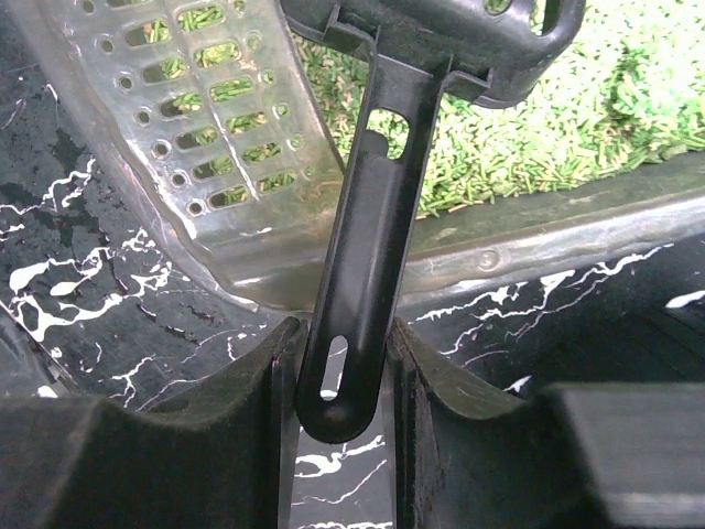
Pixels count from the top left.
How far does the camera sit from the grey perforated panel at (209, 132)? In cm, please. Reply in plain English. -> From where the picture was taken, the grey perforated panel at (209, 132) is about 13.1 cm away.
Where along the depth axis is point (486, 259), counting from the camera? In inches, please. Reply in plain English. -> The estimated depth of point (486, 259) from the camera is 5.4 in.
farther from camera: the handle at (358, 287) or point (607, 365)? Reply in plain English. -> Of the handle at (358, 287) and point (607, 365), the one sitting further away is point (607, 365).
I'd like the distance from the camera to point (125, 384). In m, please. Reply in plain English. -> The estimated depth of point (125, 384) from the camera is 0.254 m.
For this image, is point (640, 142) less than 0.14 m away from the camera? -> no
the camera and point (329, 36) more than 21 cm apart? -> no
